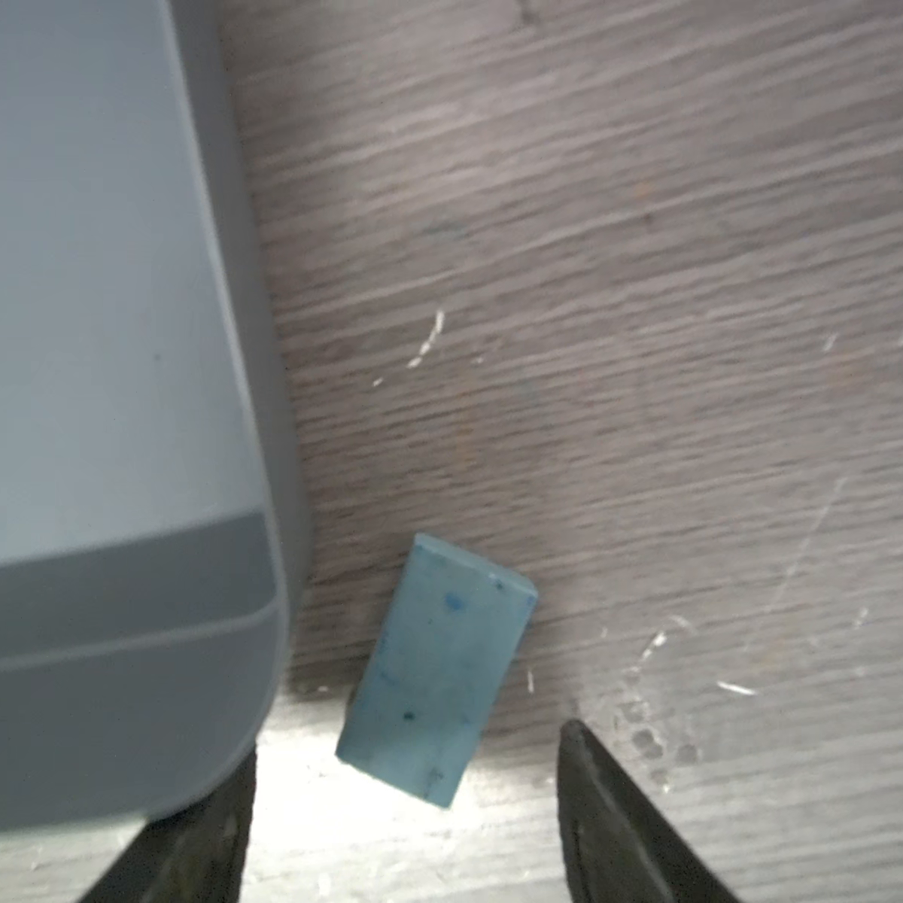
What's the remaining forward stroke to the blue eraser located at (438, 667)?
8mm
